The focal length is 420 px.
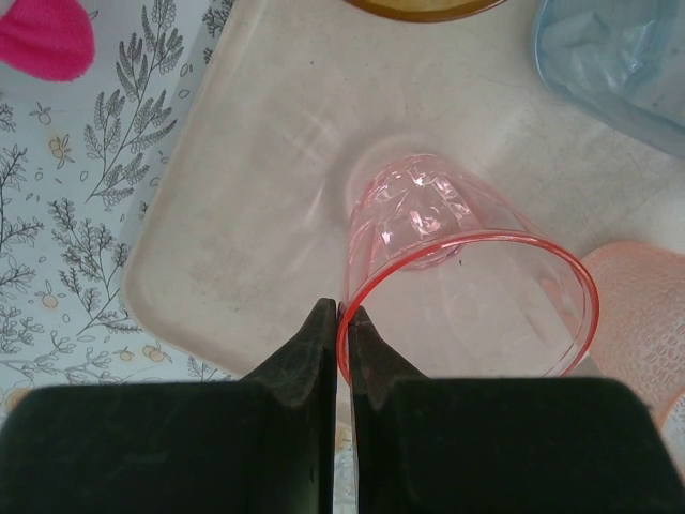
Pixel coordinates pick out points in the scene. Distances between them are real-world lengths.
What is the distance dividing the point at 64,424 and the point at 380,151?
0.615 feet

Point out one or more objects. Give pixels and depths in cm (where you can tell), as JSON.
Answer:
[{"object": "blue glass", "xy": [615, 59]}, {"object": "peach glass", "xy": [642, 322]}, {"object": "amber glass", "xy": [427, 10]}, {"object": "pink toy", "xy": [43, 36], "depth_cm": 15.0}, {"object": "pink glass", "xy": [428, 214]}]

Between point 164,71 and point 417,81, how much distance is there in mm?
117

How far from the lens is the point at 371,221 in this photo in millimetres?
215

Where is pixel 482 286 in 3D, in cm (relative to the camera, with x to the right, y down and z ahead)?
(8.1, 1.6, 23.5)

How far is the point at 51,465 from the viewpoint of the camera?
30mm

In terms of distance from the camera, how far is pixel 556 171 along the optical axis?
0.205 meters

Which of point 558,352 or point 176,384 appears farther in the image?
point 558,352

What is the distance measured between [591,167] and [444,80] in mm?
85

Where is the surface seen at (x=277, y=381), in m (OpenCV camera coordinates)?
(-0.011, 0.023, 0.078)

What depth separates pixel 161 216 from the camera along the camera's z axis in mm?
221

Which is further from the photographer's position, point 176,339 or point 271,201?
point 176,339

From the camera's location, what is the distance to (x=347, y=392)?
10.70 inches

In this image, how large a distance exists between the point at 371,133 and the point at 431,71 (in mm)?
38

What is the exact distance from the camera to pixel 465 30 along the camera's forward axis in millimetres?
179

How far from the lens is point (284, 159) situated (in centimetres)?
20.6

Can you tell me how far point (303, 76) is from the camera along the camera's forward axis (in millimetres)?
189

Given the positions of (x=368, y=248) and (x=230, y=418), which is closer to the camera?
(x=230, y=418)
